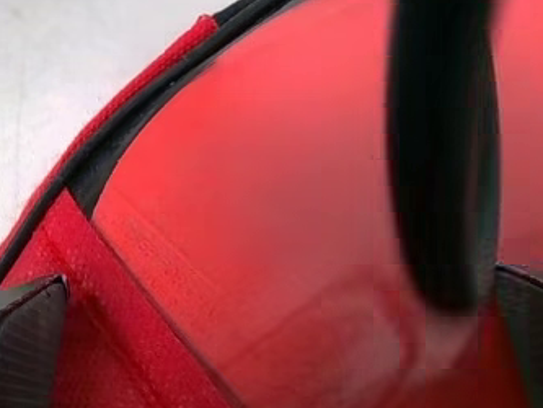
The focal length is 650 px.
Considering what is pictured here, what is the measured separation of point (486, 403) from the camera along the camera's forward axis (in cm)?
9.5

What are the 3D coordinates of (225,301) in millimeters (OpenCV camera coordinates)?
(-7, 15, 101)

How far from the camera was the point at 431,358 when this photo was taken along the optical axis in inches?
3.84

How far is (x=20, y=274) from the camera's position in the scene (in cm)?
10.6

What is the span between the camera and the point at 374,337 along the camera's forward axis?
99 mm

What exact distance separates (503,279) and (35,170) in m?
0.10

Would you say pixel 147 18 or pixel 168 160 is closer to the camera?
pixel 168 160

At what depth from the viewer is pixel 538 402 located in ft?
0.29

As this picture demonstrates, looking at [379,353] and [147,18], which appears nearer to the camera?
[379,353]

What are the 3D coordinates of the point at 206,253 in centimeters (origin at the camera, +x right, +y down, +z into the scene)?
(-1.1, 0.8, 10.5)

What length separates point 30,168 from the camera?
13.7 centimetres

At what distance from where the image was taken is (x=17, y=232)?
11.8 cm

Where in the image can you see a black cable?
(445,92)

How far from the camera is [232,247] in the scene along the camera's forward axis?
0.346 ft

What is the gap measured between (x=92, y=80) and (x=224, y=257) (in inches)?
2.71

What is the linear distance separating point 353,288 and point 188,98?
0.159 feet

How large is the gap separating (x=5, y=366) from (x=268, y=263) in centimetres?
4.5
